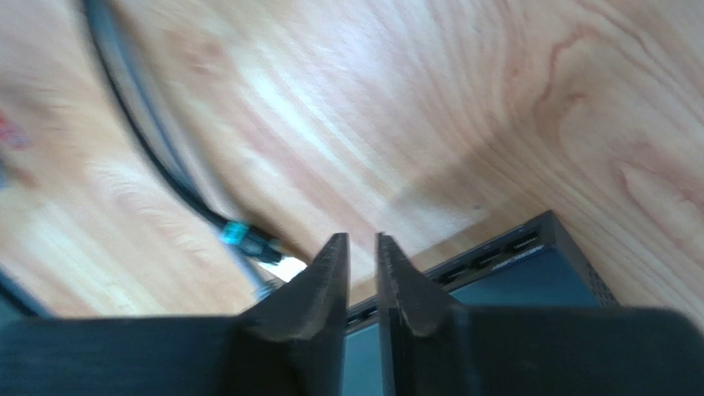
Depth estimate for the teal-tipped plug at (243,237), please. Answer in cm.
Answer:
19.7 cm
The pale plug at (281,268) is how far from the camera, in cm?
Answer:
20.6 cm
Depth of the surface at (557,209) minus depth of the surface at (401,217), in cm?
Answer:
-2.6 cm
